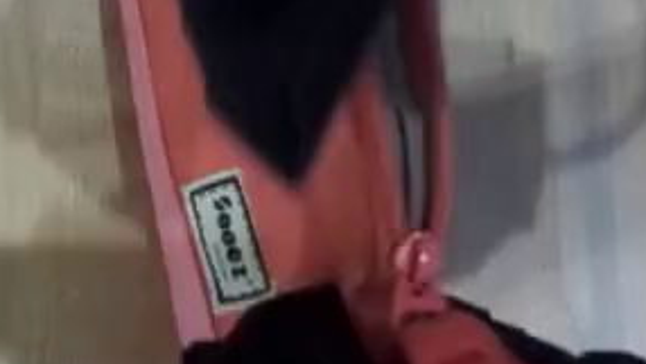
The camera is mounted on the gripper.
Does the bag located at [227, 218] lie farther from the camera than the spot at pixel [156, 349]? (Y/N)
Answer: N
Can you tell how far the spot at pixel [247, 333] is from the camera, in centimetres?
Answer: Roughly 16.4 centimetres.
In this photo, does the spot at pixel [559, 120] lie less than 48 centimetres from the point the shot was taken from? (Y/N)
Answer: Y
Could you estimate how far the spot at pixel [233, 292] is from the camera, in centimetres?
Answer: I'd estimate 19.8 centimetres.
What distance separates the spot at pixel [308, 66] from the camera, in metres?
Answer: It's 0.148 metres away.
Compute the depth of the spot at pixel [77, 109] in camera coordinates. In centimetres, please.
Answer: About 25.5 centimetres.
